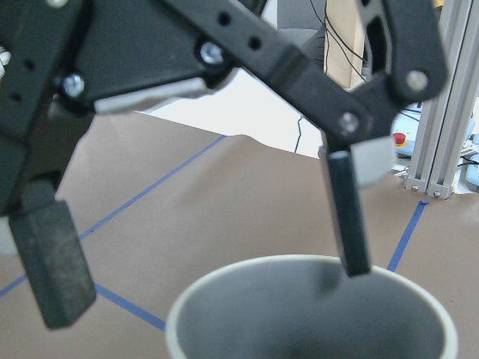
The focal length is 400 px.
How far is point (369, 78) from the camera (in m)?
0.103
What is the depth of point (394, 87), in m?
0.099
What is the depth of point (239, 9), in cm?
9.0
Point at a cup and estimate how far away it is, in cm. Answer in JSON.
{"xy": [281, 329], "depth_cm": 16.2}
